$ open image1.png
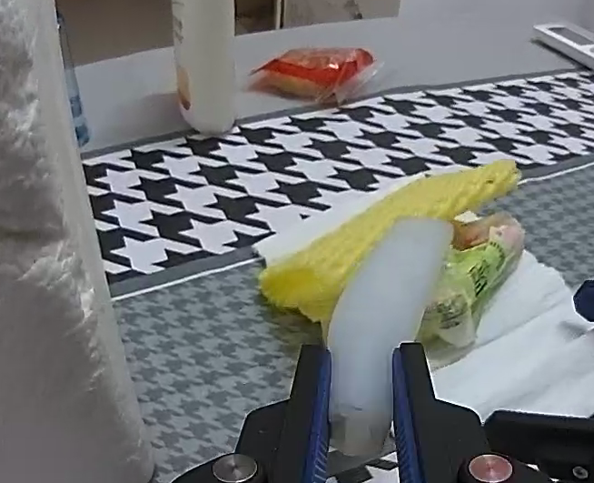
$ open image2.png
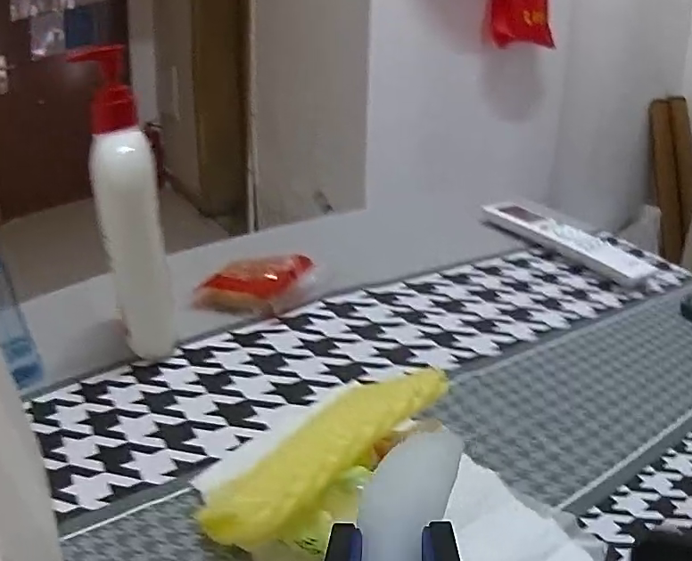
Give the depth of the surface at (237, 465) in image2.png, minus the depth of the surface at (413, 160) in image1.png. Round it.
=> -0.08 m.
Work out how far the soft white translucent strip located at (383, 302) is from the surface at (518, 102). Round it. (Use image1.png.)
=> 0.33 m.
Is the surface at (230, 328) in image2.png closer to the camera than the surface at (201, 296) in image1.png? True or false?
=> False.
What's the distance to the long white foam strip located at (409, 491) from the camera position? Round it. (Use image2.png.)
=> 0.12 m.
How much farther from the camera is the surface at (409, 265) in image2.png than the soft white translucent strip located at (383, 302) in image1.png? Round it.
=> 0.33 m.
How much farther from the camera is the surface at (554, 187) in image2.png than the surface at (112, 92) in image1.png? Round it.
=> 1.45 m.
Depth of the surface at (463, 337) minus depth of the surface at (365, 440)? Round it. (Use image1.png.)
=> 0.10 m.
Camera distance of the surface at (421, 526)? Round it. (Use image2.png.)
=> 0.11 m.
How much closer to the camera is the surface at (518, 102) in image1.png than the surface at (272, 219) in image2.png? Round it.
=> 1.72 m.
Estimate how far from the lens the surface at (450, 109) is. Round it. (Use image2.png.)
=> 1.51 m.
